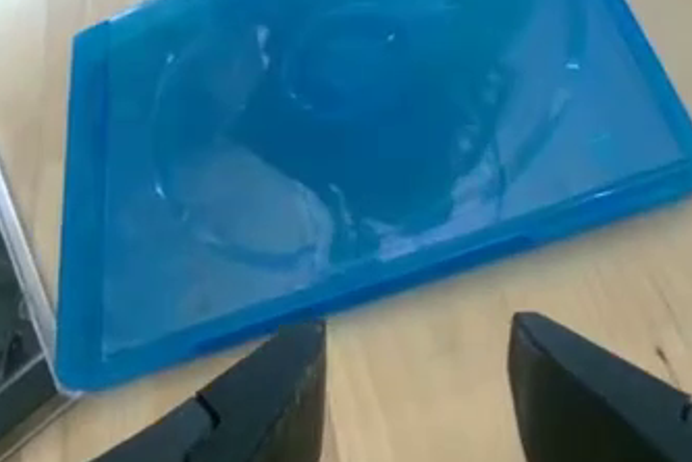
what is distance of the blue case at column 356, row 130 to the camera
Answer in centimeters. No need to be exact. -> approx. 19 centimeters
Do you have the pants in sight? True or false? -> false
